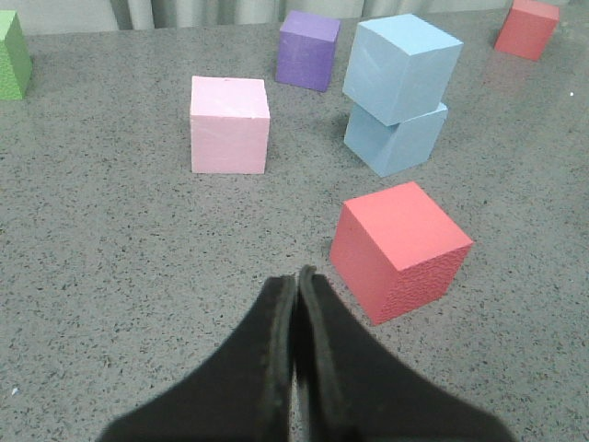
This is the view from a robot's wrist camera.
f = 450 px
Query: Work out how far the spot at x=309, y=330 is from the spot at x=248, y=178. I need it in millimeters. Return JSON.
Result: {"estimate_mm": 303}
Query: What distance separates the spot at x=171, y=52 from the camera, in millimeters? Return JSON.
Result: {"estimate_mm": 534}
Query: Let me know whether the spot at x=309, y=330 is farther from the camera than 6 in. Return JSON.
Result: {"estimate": false}
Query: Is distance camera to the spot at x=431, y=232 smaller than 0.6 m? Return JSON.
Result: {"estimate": true}
